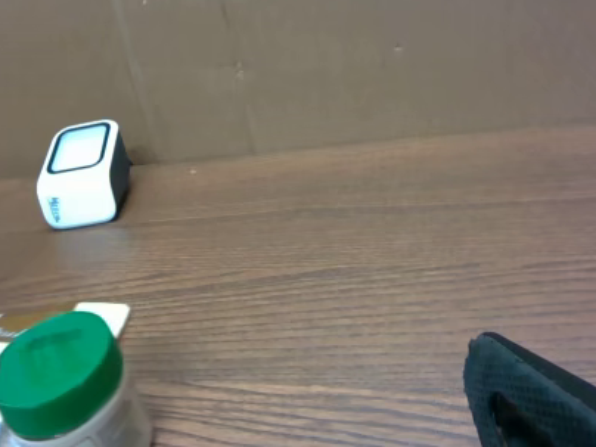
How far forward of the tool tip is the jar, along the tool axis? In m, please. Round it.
0.10
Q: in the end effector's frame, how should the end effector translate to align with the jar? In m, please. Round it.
0.09 to the left and 0.12 down
